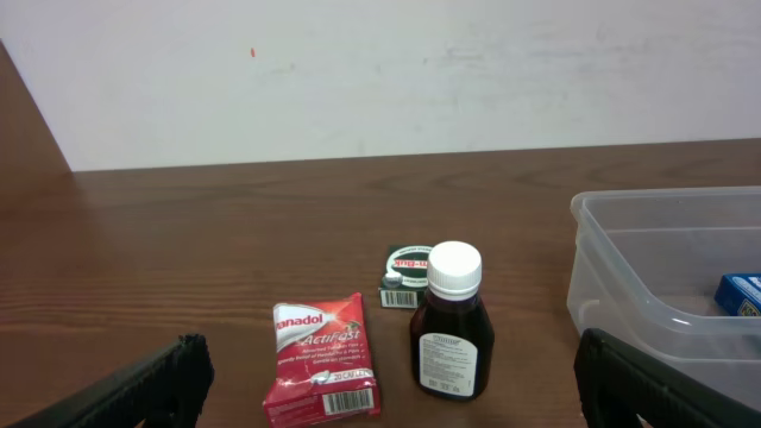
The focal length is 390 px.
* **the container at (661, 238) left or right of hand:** right
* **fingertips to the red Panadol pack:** 0.164 m
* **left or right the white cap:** right
